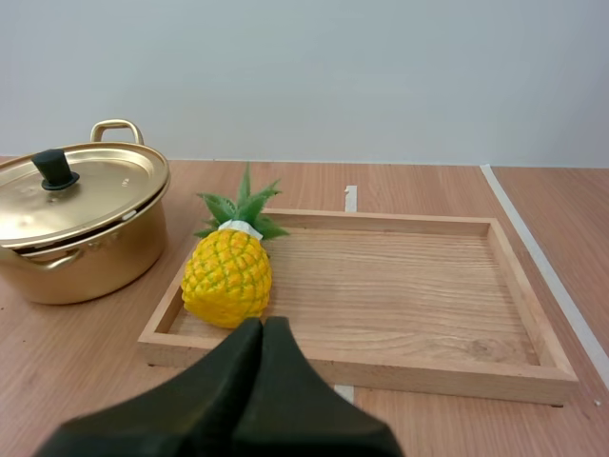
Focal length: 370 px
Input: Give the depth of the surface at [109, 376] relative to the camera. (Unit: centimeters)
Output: About 24.3 centimeters from the camera.
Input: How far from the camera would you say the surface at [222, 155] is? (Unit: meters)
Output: 0.498 meters from the camera.
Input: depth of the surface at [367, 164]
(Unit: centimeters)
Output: 47.5 centimeters from the camera.
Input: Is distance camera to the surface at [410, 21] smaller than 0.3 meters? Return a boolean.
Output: false
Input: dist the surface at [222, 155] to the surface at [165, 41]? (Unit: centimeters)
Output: It comes to 14.8 centimeters.
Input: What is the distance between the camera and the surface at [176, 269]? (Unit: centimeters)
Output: The camera is 32.6 centimeters from the surface at [176, 269].
